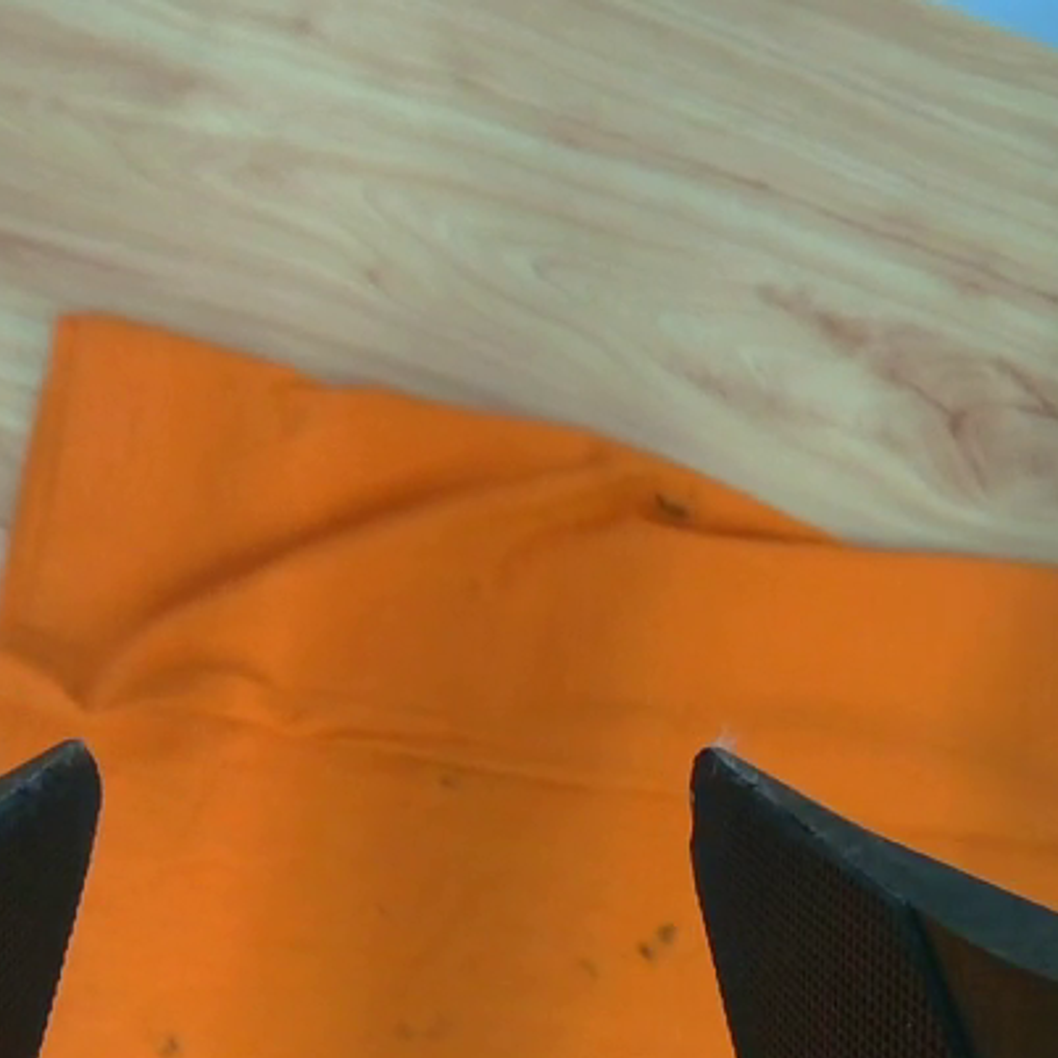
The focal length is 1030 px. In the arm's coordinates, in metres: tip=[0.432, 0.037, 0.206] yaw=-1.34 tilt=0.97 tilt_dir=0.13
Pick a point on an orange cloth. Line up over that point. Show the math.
Orange cloth: pixel (393, 659)
Going straight down, the gripper lands at: (312, 758)
Offset right in the image ≈ 0.026 m
Offset up in the image ≈ 0.032 m
Image right, in the arm's axes = (cos(yaw), sin(yaw)) = (cos(-1.34), sin(-1.34)) = (0.229, -0.973)
Image up, in the arm's axes = (-sin(yaw), cos(yaw)) = (0.973, 0.229)
Move = offset right × image right + offset up × image up = 0.026 × (0.229, -0.973) + 0.032 × (0.973, 0.229) = (0.037, -0.018) m
Goal = tip + move = (0.432, 0.037) + (0.037, -0.018) = (0.469, 0.019) m
Length of the move = √(0.037² + (-0.018)²) = 0.041 m
Lined up before the move (within 0.02 m)? 0.041 ≥ 0.02, so no
